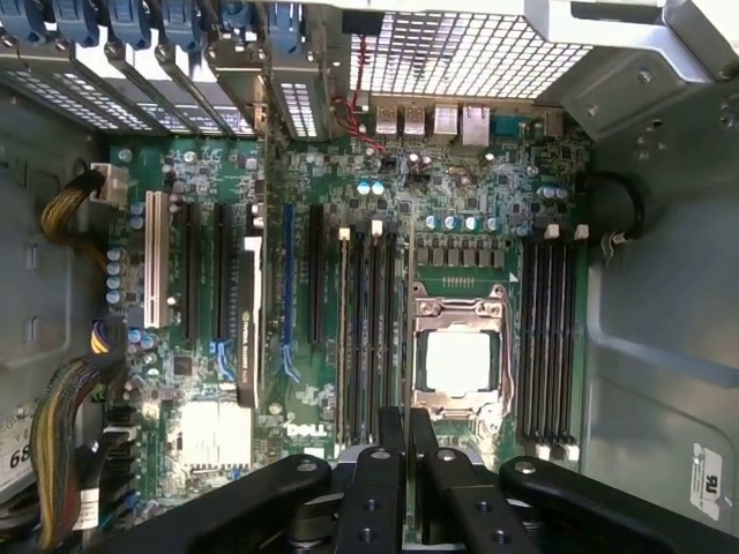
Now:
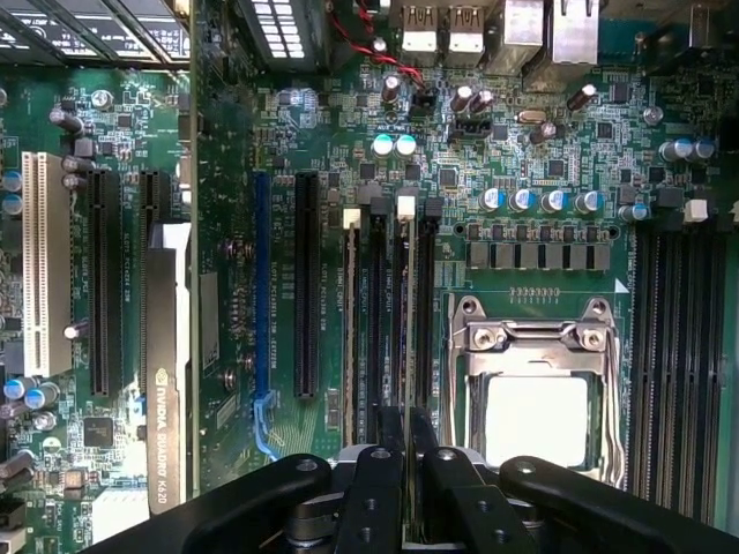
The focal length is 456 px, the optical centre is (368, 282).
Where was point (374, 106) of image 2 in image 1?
[359, 163]
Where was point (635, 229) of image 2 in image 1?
[522, 241]
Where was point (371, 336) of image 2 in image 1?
[355, 306]
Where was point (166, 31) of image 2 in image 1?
[230, 115]
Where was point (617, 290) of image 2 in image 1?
[511, 279]
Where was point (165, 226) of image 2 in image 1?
[246, 238]
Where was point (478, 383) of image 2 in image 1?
[422, 336]
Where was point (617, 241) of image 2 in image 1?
[511, 249]
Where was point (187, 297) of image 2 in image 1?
[260, 276]
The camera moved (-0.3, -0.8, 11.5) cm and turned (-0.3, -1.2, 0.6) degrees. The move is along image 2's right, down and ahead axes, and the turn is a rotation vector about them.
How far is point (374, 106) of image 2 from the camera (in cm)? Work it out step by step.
Match in image 1: (359, 163)
Lens distortion: small
Without the rotation = (359, 163) rotated by (0.3, 1.2, -0.6) degrees = (367, 161)
Shift in y = 161 - 106 = 55 px
Pixels from centre = 161 - 282 = -121 px
Depth = (focal length × move down - pixels from centre × move ahead) / shift = (456 × (-0.8) - (-121) × 11.5) / 55 = (-364.8 - (-1391.5)) / 55 = 1026.7 / 55 = 18.7 cm
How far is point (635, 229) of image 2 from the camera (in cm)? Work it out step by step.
Match in image 1: (522, 241)
Lens distortion: small
Without the rotation = (522, 241) rotated by (0.3, 1.2, -0.6) degrees = (532, 237)
Shift in x = 532 - 635 = -103 px
Pixels from centre = 532 - 368 = 164 px
Depth = (focal length × move right - pixels from centre × move ahead) / shift = (456 × (-0.3) - 164 × 11.5) / (-103) = (-136.8 - 1886) / (-103) = -2022.8 / (-103) = 19.6 cm
